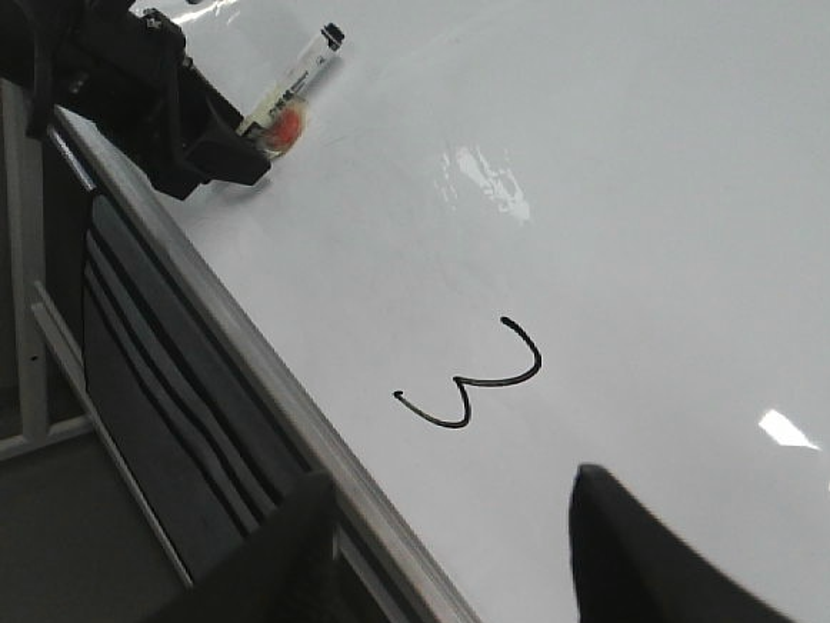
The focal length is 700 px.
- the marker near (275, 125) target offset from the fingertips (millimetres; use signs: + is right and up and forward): (-120, 33, 389)
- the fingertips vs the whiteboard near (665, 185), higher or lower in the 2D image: lower
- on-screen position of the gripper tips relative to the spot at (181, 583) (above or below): above
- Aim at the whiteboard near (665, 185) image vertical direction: up
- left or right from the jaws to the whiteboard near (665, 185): right
